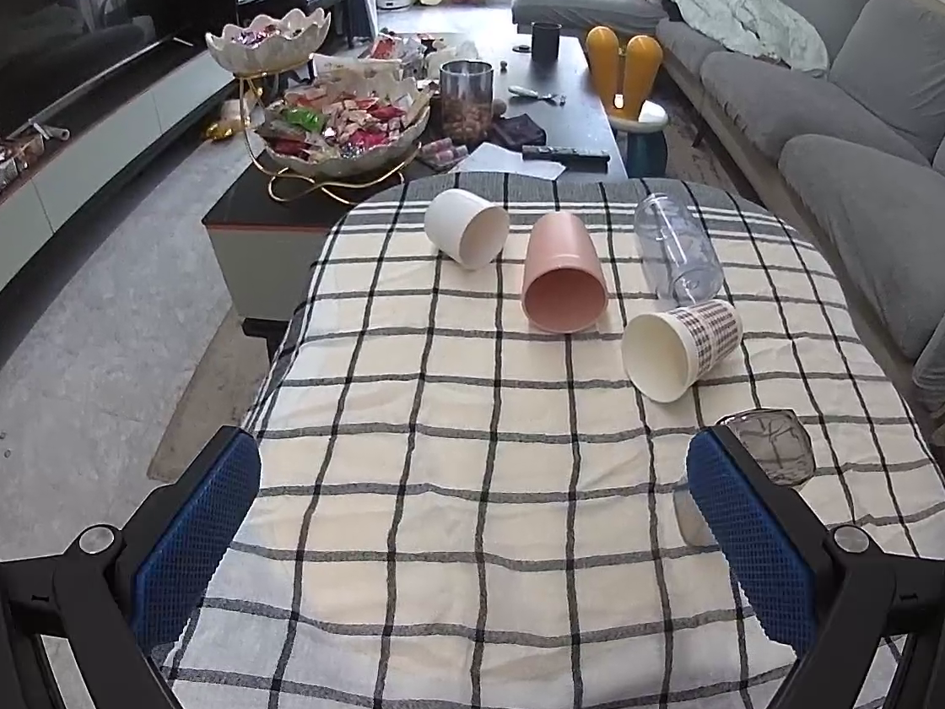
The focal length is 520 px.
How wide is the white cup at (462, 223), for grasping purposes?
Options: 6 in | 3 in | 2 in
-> 3 in
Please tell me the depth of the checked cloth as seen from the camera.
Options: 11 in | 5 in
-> 11 in
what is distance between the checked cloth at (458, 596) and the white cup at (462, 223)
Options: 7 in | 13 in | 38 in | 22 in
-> 13 in
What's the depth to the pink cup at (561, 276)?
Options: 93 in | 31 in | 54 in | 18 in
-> 18 in
